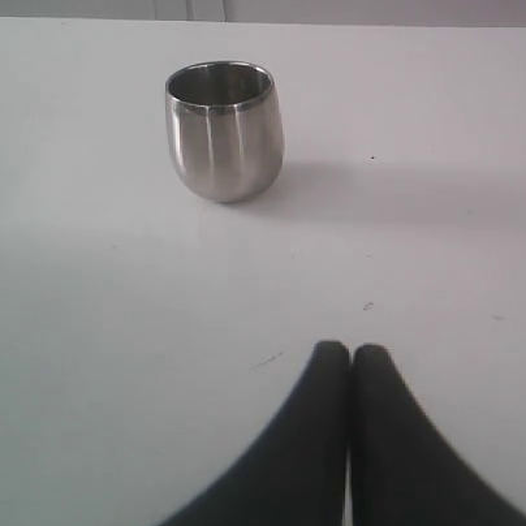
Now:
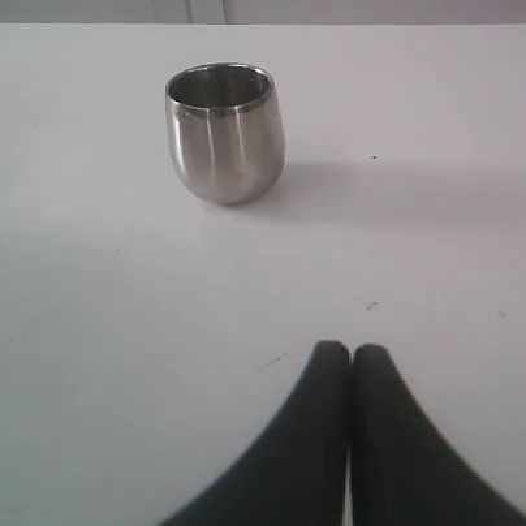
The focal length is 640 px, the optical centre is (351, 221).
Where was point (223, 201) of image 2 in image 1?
[221, 199]
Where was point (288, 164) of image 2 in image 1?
[286, 163]
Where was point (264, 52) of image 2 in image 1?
[264, 50]
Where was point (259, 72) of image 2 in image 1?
[259, 70]
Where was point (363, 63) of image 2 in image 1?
[363, 63]
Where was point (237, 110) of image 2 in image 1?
[237, 108]
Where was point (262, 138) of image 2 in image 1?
[261, 137]
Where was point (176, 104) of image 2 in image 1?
[176, 101]
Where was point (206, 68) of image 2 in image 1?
[206, 65]
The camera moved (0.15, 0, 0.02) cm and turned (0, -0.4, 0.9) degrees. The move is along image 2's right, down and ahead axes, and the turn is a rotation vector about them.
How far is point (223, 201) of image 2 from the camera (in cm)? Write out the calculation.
Same point in image 1: (221, 199)
Lens distortion: small
With the camera's turn undone = (221, 199) rotated by (0, 0.4, -0.9) degrees = (225, 201)
Disparity in x = 225 - 223 = 2 px, too small to triangulate
Depth by eye ≈ 42.5 cm
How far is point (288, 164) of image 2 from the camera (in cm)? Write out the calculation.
Same point in image 1: (286, 163)
Lens distortion: small
With the camera's turn undone = (286, 163) rotated by (0, 0.4, -0.9) degrees = (290, 164)
Disparity in x = 290 - 288 = 2 px, too small to triangulate
Depth by eye ≈ 47.9 cm
